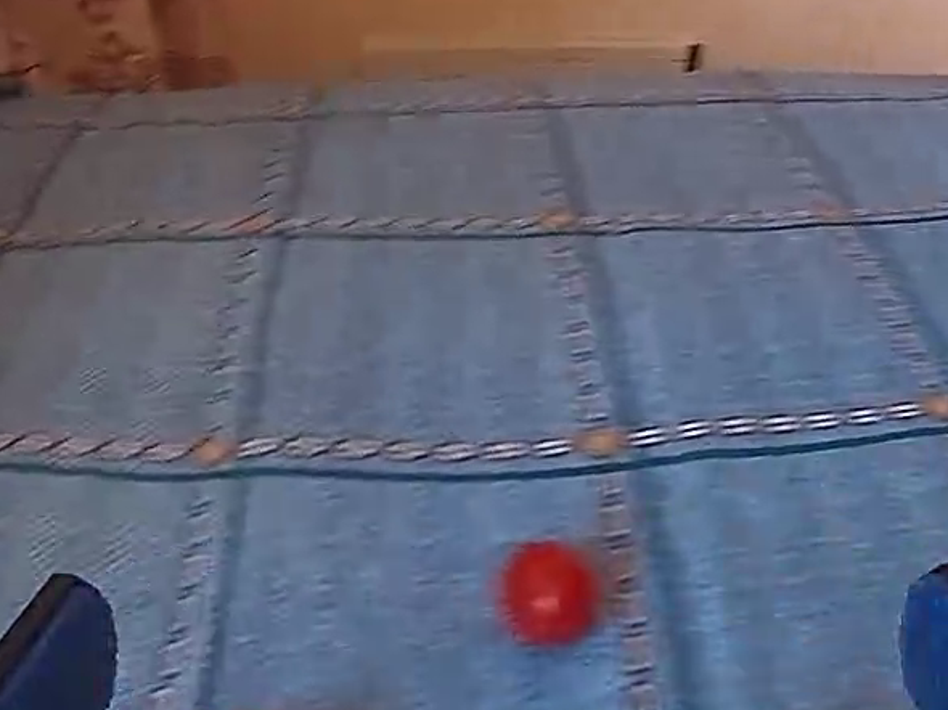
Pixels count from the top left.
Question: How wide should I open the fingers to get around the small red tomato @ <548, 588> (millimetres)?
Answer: roughly 26 mm

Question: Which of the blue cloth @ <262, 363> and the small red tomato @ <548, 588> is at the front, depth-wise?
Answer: the small red tomato

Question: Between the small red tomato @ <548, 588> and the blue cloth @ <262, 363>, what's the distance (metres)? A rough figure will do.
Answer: roughly 0.14 m

